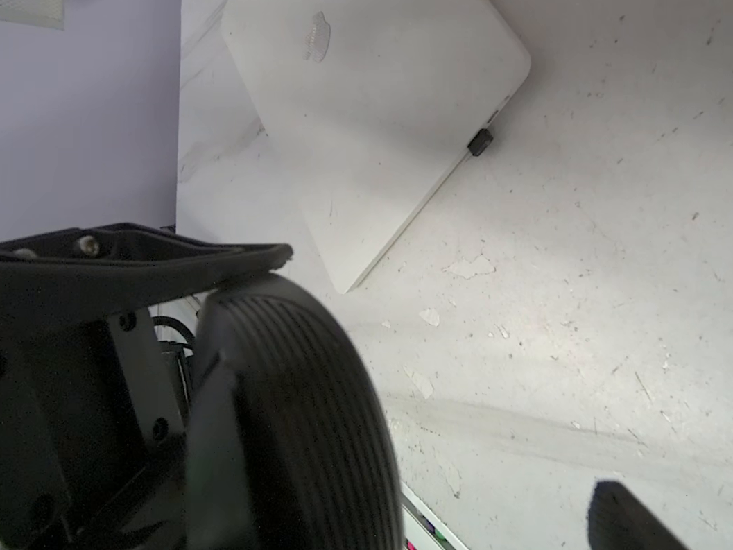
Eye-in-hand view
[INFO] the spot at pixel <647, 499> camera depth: 21.7 cm
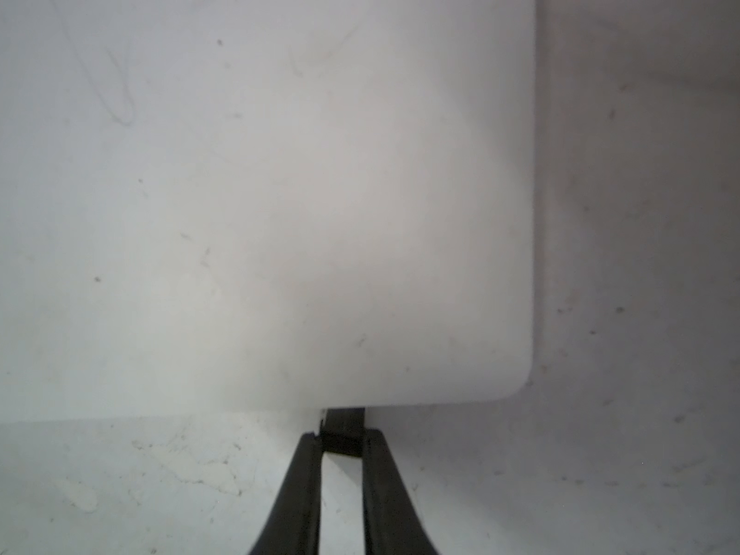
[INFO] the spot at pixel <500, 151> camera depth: 8.6 cm
